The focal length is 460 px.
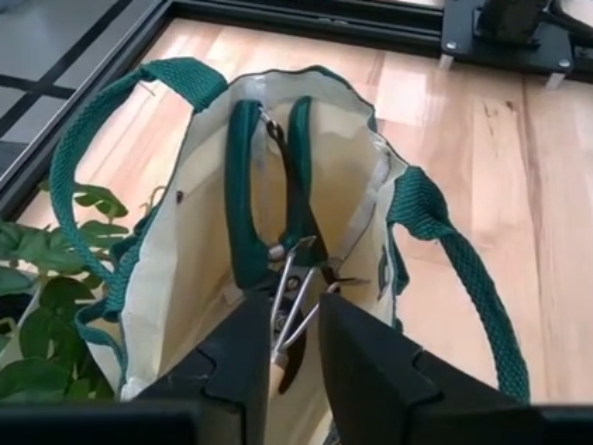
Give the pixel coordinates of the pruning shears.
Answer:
[272,192]

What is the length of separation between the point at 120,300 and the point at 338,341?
0.292 ft

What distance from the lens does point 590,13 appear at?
58.6 centimetres

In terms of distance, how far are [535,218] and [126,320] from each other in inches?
13.40

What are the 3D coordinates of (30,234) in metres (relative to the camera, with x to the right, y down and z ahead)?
(-0.145, 0.006, 0.235)

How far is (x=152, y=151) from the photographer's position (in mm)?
397

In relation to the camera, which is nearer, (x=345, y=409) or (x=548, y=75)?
(x=345, y=409)

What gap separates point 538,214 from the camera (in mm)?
381

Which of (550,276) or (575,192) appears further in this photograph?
(575,192)

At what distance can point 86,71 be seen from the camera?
186.0 cm

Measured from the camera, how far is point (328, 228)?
23.6 cm

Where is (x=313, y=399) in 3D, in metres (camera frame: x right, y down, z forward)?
(0.009, 0.102, 0.262)

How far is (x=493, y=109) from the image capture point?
0.464 m

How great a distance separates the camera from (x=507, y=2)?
0.461 meters

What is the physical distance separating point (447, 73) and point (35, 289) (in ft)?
1.459

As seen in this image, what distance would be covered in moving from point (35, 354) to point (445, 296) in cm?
25.8

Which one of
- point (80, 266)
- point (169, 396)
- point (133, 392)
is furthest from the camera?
point (80, 266)

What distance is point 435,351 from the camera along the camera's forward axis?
0.985ft
